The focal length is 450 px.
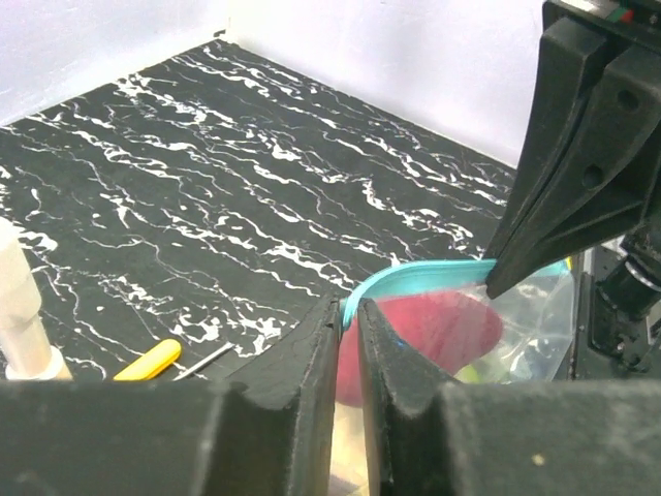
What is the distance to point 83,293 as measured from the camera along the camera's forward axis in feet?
1.391

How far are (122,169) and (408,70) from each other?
19.92 inches

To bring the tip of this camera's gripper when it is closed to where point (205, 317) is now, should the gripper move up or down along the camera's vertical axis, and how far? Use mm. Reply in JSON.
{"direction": "down", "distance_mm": 47}

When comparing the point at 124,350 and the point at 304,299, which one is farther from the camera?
the point at 304,299

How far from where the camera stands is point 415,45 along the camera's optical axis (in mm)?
756

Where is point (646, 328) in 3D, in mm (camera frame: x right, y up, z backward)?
(388, -98, -522)

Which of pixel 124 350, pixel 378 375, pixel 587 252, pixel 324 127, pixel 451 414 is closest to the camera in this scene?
pixel 451 414

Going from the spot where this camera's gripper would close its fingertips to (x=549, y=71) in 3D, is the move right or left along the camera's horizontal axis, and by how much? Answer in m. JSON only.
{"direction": "right", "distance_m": 0.076}

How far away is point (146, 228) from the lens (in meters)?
0.494

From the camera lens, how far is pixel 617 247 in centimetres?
61.3

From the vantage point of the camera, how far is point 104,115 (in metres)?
0.621

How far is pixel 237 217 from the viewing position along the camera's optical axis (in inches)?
20.94

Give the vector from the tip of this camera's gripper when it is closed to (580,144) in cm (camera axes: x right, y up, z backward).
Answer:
(8.9, 5.8, -1.4)

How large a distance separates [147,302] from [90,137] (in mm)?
278

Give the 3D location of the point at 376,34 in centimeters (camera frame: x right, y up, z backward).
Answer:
(8.1, 37.1, -77.5)

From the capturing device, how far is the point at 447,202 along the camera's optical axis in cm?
63.4

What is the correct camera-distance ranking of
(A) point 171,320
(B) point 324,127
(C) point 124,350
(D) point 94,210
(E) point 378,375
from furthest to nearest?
(B) point 324,127 > (D) point 94,210 > (A) point 171,320 > (C) point 124,350 > (E) point 378,375

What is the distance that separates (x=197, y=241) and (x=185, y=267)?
3.9 centimetres

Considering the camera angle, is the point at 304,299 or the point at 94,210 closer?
the point at 304,299

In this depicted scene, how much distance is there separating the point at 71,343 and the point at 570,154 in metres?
0.401

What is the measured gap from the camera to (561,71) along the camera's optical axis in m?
0.157

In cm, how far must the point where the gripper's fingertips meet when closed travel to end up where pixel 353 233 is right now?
40.4

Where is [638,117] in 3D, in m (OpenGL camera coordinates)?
(0.101, 0.043, -0.139)

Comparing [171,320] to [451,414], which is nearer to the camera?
[451,414]

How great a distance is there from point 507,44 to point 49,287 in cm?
70.2

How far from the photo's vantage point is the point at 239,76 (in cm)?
76.8

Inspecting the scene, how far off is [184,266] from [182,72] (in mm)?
420
